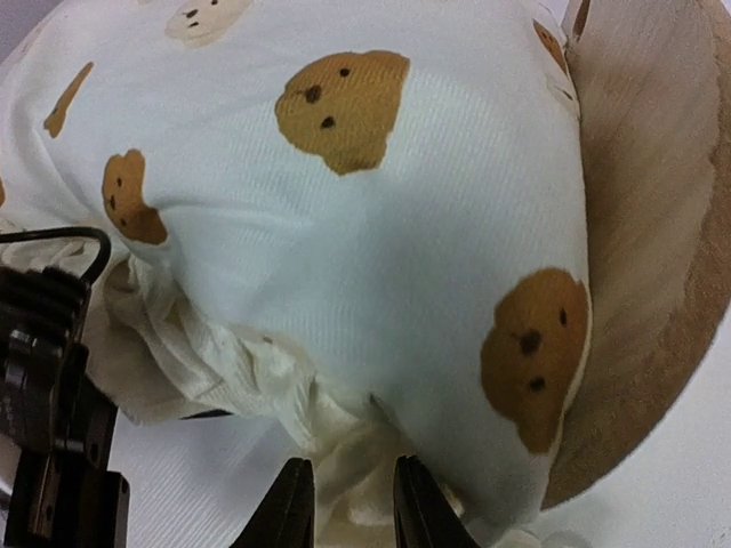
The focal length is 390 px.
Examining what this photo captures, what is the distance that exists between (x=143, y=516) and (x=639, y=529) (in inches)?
14.99

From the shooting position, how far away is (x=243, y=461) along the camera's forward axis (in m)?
0.25

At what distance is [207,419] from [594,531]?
0.30m

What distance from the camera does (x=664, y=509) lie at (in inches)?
8.32

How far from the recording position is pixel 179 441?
0.822 ft

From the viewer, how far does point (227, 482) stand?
239 millimetres

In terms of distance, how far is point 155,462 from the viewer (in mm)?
242

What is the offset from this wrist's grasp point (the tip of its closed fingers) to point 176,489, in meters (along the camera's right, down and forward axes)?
(-0.130, 0.103, 0.141)

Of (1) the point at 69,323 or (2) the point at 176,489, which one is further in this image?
(2) the point at 176,489

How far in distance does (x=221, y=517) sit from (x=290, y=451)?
2.84 inches

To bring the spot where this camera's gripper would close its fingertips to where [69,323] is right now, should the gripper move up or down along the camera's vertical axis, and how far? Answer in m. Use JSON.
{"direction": "up", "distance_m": 0.041}

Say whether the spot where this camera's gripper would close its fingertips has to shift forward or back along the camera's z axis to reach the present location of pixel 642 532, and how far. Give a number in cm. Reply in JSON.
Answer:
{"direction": "forward", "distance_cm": 11.3}

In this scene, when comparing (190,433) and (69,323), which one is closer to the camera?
(69,323)

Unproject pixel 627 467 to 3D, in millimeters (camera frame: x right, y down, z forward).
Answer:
(211, 151, 232)

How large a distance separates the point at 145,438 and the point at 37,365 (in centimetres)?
23.5

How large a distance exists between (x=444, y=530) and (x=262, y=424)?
22.2 centimetres

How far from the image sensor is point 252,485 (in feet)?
0.78

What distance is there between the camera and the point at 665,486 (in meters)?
0.22

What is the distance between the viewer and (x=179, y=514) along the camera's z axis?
226 mm

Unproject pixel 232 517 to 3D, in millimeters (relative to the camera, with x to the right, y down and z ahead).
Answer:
(-86, 168, 227)

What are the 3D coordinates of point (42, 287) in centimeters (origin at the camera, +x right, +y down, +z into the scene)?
(-7.1, 0.3, 6.9)

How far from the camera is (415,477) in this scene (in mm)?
80

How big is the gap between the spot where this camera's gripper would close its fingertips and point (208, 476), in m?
0.20

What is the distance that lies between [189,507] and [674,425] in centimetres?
39.3
